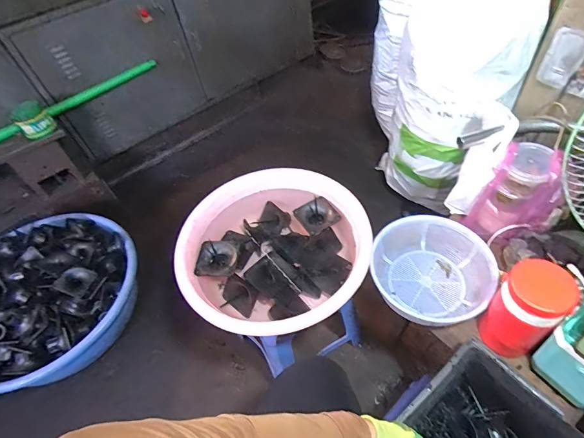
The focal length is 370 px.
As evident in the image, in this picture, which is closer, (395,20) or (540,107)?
(540,107)

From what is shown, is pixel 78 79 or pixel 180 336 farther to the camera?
pixel 78 79

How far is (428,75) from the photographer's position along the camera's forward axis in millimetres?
1021

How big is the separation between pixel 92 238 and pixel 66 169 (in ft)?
0.985

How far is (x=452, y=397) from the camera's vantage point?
749 mm

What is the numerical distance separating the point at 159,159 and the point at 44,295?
904 mm

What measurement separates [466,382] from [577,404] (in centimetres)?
19.1

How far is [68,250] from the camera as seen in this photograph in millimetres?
1286

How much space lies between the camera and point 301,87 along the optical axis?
2.014 metres

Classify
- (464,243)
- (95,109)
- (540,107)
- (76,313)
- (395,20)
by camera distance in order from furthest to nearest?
(95,109) → (395,20) → (76,313) → (540,107) → (464,243)

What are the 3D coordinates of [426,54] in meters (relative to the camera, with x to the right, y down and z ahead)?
(0.372, -0.452, 0.988)

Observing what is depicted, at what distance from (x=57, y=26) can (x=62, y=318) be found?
1.054m

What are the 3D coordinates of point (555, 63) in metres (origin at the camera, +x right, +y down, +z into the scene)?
(0.669, -0.395, 0.891)

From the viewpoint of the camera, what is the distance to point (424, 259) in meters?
0.883

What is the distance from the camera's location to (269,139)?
6.584 ft

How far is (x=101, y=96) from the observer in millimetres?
1580

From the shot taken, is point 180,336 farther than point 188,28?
No

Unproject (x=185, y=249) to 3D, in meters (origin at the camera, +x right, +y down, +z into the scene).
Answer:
(-0.238, 0.068, 0.843)

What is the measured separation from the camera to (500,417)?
71.2 cm

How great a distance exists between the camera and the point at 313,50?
80.94 inches

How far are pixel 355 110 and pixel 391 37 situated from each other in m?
0.617

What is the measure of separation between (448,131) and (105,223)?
1297 mm

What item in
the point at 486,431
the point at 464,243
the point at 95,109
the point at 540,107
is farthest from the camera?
the point at 95,109
